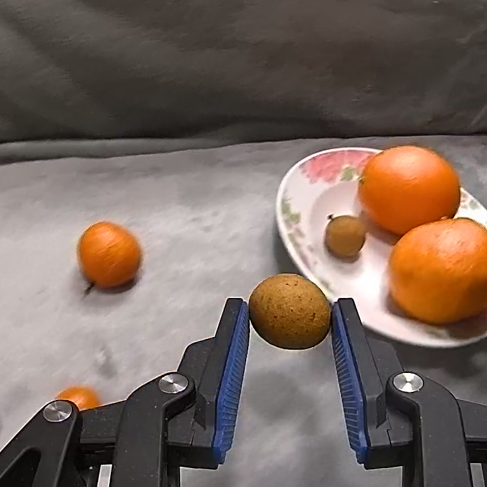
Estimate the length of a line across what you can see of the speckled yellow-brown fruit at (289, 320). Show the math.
Actual size ≈ 2.4 cm
Endpoints: (289, 274), (289, 349)
Size in pixels = 349 − 274 = 75 px
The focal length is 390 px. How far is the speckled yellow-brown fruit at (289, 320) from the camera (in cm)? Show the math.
Distance = focal length × actual size / size in pixels = 390 × 2.4 / 75 = 12.5 cm
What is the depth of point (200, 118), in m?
0.313
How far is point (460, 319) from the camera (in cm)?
19.7
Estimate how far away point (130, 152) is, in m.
0.295
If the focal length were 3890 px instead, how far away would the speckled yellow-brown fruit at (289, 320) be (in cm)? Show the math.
Distance = focal length × actual size / size in pixels = 3890 × 2.4 / 75 = 124.5 cm
